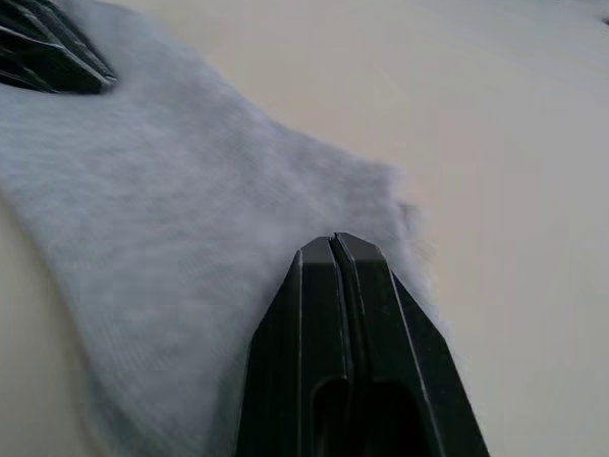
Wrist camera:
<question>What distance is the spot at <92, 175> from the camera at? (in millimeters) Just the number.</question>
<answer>110</answer>
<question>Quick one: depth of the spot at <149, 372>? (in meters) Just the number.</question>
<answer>0.072</answer>
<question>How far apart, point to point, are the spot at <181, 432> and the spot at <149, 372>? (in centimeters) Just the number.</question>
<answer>1.2</answer>
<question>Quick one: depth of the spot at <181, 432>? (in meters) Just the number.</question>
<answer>0.067</answer>
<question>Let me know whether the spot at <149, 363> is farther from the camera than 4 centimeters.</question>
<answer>yes</answer>
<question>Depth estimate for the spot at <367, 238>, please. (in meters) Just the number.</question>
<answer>0.102</answer>
